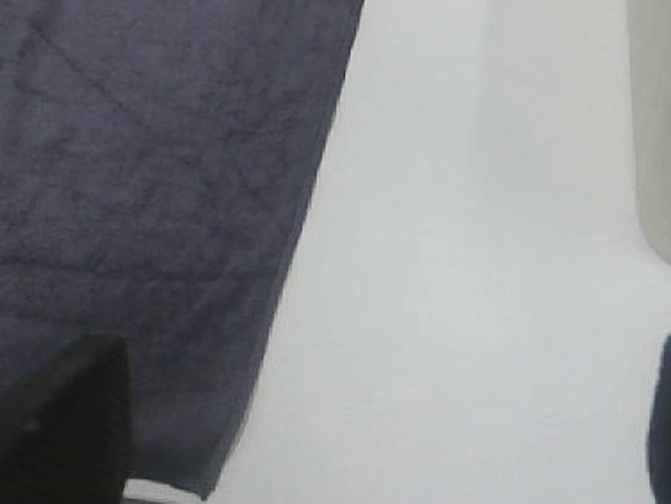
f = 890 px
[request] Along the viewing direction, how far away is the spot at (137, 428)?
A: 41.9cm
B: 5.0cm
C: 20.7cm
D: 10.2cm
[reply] A: 41.9cm
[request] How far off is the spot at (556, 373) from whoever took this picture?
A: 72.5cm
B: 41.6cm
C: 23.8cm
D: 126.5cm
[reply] B: 41.6cm
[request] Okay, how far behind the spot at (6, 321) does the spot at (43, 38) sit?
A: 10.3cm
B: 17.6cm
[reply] A: 10.3cm
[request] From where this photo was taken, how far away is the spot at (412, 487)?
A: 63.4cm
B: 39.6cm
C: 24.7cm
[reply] B: 39.6cm
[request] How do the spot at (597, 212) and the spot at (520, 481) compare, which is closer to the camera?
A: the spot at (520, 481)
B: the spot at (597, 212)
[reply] A: the spot at (520, 481)
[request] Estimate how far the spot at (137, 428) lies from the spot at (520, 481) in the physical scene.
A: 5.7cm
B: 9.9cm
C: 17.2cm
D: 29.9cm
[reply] C: 17.2cm
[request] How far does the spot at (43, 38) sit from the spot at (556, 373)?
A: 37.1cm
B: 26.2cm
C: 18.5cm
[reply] A: 37.1cm
